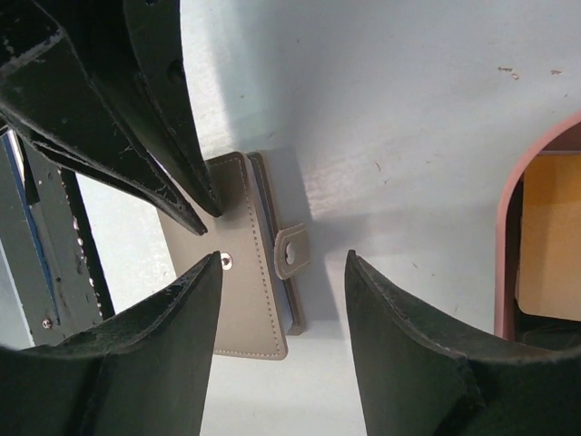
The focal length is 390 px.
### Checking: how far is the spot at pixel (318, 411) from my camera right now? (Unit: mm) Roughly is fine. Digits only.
228

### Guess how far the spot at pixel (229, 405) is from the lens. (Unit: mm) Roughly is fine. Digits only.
264

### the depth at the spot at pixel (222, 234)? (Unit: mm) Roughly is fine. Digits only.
197

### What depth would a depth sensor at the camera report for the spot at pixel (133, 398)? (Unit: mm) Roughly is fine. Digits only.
63

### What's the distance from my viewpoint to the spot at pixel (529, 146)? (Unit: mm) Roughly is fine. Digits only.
149

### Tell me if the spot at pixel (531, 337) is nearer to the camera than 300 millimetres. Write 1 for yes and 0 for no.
1

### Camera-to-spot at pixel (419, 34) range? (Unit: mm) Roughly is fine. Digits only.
159

